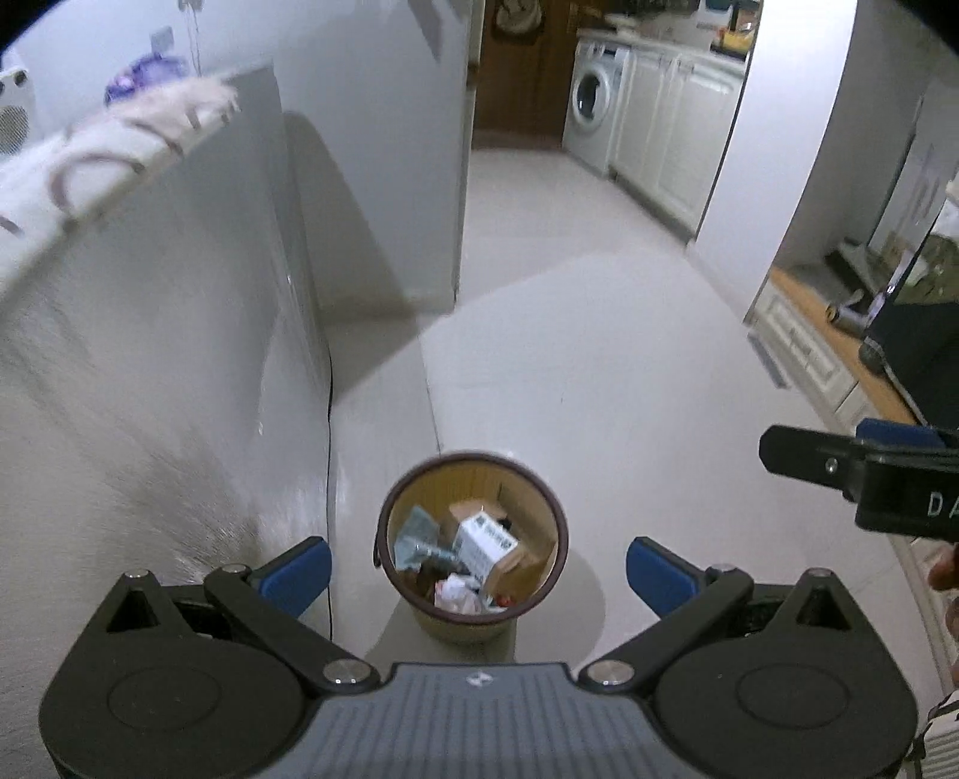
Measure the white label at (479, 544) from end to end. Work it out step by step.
Real span ≈ 7.1 cm
Edges: (463, 563), (498, 524)
Apparent span = √((498 − 463)² + (563 − 524)²) = 52 px
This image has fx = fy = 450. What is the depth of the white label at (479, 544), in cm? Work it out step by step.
Distance = focal length × real span ÷ apparent span = 450 × 7.1 ÷ 52 = 61.4 cm
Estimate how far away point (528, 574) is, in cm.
58.3
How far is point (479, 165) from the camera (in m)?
2.075
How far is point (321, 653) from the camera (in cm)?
6.4
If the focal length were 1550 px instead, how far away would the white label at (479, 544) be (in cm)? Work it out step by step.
Distance = focal length × real span ÷ apparent span = 1550 × 7.1 ÷ 52 = 211.6 cm
